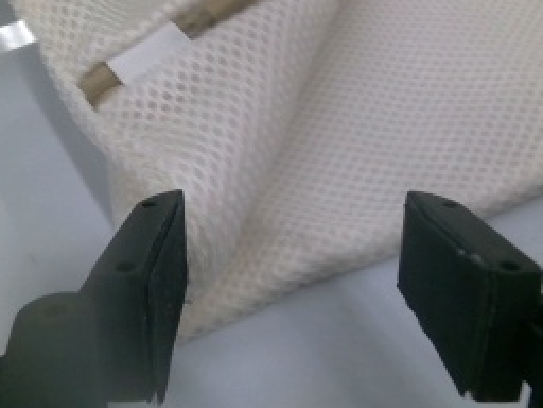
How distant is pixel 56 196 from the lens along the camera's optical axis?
0.178 metres

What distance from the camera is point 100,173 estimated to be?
0.181 meters

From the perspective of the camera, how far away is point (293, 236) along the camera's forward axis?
0.148 m

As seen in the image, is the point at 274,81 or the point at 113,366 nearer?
the point at 113,366

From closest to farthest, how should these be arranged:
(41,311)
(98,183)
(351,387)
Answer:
(41,311) < (351,387) < (98,183)

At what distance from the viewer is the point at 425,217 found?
8.8cm

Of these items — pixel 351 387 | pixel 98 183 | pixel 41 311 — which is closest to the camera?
pixel 41 311

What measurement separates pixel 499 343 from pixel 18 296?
15.2 cm

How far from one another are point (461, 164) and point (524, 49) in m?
0.064

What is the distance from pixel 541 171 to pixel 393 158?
0.051 m

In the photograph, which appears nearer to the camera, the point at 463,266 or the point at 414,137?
the point at 463,266

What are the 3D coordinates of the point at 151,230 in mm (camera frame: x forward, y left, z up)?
(81, 21, -5)

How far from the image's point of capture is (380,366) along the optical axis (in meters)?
0.138

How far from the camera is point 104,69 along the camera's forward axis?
145 mm

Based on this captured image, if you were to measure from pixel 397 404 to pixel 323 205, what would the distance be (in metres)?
0.063

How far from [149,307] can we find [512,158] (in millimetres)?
144

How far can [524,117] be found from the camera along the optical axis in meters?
0.172

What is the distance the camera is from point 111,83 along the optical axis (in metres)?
0.143

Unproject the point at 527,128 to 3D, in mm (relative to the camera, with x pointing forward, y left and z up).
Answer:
(169, -92, 27)

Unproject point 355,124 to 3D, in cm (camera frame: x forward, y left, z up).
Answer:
(17.5, -3.1, 3.0)

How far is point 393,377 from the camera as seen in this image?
0.448ft

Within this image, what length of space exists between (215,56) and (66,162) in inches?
3.37

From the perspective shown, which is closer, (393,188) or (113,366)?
(113,366)
